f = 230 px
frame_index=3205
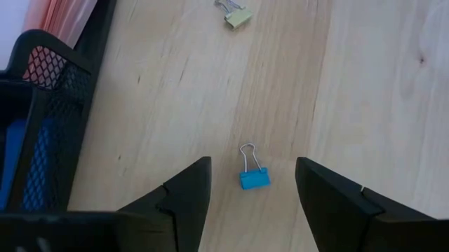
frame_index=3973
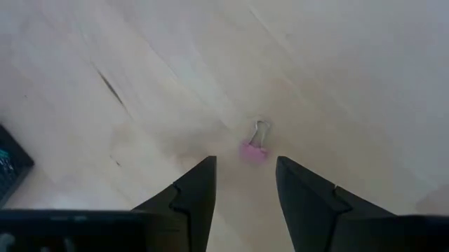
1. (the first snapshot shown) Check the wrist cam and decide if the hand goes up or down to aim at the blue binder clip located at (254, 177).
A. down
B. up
A
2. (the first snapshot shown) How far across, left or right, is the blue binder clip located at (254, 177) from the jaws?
Right: 6 millimetres.
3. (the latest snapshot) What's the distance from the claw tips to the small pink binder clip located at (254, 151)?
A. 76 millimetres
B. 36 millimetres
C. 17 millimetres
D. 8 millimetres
B
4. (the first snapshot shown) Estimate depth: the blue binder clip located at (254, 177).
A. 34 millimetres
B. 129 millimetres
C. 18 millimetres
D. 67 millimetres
B
